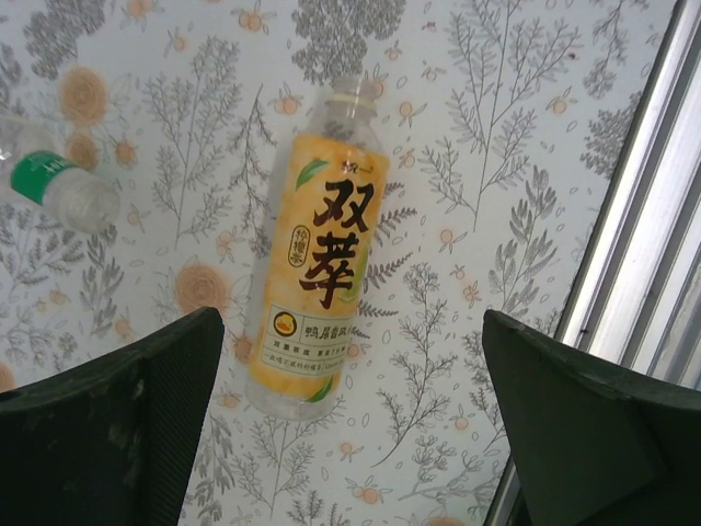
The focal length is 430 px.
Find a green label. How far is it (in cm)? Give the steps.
Pixel: (37, 169)
Endpoints: (20, 193), (57, 154)
Span in pixels = √((57 - 20)² + (193 - 154)²) = 54 px
True span ≈ 3.5 cm
Depth = focal length · true span / span in pixels = 430 · 3.5 / 54 = 27.9 cm
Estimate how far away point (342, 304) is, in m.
0.26
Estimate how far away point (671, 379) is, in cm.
28.2
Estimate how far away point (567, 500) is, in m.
0.09
